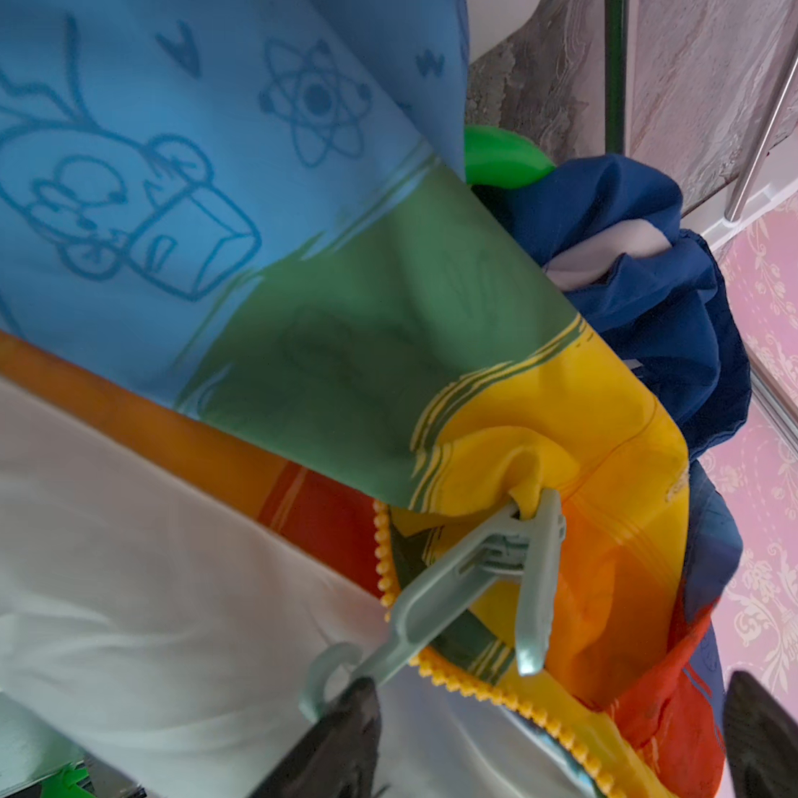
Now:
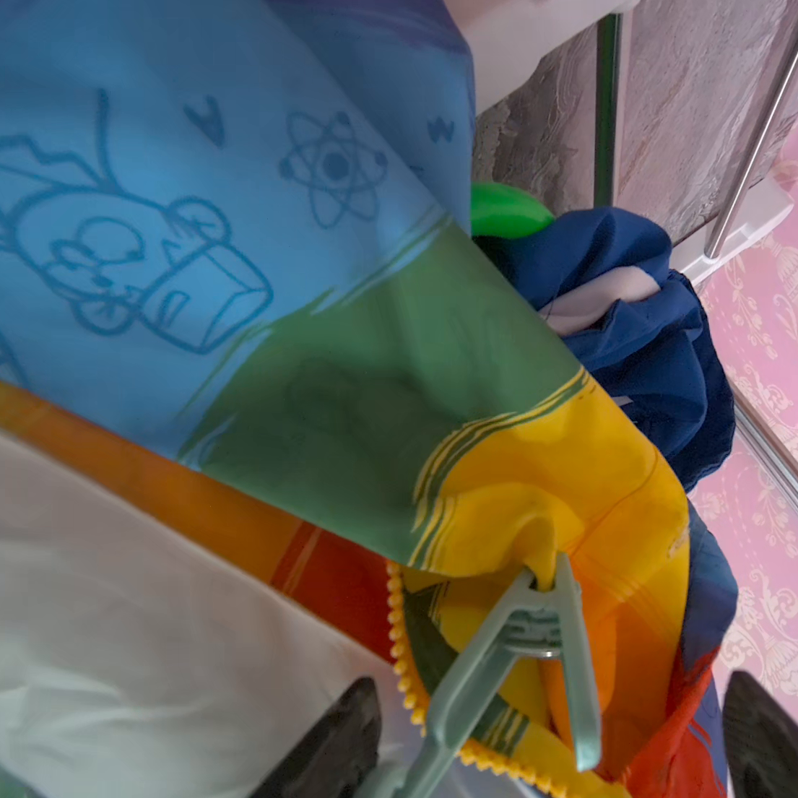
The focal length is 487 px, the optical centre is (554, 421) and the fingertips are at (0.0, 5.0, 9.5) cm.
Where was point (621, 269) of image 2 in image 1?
[627, 222]
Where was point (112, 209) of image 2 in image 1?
[89, 146]
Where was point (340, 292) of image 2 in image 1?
[329, 236]
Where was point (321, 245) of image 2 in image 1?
[307, 186]
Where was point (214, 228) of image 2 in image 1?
[195, 169]
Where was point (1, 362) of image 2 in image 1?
out of view
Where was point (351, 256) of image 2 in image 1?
[338, 198]
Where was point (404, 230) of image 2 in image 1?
[391, 168]
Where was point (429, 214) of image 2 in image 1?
[416, 152]
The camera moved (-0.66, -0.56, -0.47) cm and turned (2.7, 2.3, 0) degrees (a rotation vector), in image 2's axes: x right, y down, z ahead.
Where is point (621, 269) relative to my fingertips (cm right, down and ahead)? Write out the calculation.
Same point in image 1: (627, 222)
Lens distortion: small, but non-square pixels can throw off triangulation
Estimated depth: about 20.2 cm
Right of the camera: about 2.8 cm
Down from the camera: about -5.9 cm
From the fingertips = (right, down, depth) - fingertips = (2.8, -5.9, 20.2) - (0.0, 5.0, 9.5) = (2.8, -10.9, 10.7) cm
Between the fingers? no
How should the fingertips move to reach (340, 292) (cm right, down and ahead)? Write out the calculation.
Same point in image 1: (329, 236)
Lens distortion: small
Without the rotation = (329, 236) rotated by (-2.7, -2.3, 0) degrees = (309, 259)
Parallax in y = 259 - 292 = -33 px
Pixels from centre = 259 - 421 = -162 px
Depth = (focal length * move down - pixels from centre * move ahead) / parallax = (487 * (-0.56) - (-162) * (-0.47)) / (-33) = (-272.72 - 76.14) / (-33) = -348.86 / (-33) = 10.6 cm
Right of the camera: about -4.7 cm
Down from the camera: about -2.6 cm
From the fingertips = (right, down, depth) - fingertips = (-4.7, -2.6, 10.6) - (0.0, 5.0, 9.5) = (-4.7, -7.6, 1.1) cm
Between the fingers? no
